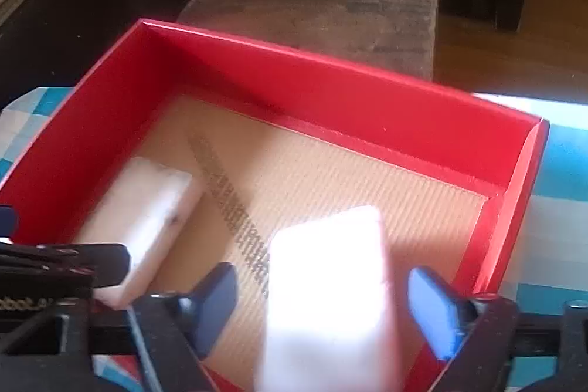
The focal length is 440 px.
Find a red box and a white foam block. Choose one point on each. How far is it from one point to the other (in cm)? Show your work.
Red box: at (451, 136), depth: about 22.9 cm
White foam block: at (330, 343), depth: about 19.8 cm
Offset across the image: about 12.0 cm
Depth offset = 22.9 - 19.8 = 3.1 cm
Distance = sqrt(offset across the image^2 + depth offset^2) = sqrt(12.0^2 + 3.1^2) = 12.4 cm
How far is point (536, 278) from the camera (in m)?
0.213
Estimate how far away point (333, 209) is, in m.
0.260
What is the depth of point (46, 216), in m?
0.264
